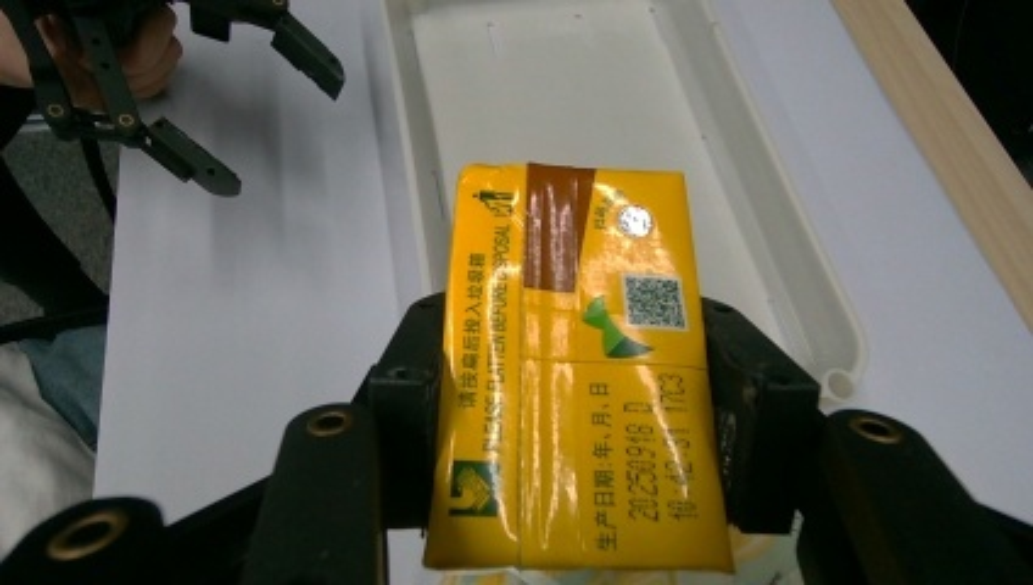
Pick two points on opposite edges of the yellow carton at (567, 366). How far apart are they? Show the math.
True size ≈ 3.6 cm
Edge pixels: (446, 366), (704, 368)
Size in pixels = √((704 - 446)² + (368 - 366)²) = 258 px
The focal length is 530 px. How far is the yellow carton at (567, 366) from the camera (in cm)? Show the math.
Depth = focal length · true size / size in pixels = 530 · 3.6 / 258 = 7.4 cm
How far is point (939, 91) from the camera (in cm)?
39.2
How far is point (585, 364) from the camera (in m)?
0.07
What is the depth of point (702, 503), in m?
0.07
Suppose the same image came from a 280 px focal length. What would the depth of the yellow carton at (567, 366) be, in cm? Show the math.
Depth = focal length · true size / size in pixels = 280 · 3.6 / 258 = 3.9 cm
